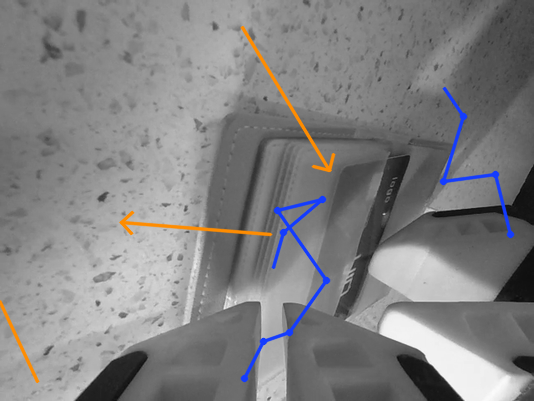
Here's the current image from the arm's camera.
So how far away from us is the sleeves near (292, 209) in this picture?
96 millimeters

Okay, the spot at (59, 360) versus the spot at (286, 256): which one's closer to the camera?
the spot at (59, 360)

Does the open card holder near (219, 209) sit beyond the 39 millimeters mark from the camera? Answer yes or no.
yes

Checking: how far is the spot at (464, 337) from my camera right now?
92 millimeters

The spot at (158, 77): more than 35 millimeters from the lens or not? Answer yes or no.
yes

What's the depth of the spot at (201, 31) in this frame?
66 millimeters

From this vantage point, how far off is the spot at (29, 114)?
52 millimeters

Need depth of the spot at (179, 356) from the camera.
66 millimeters

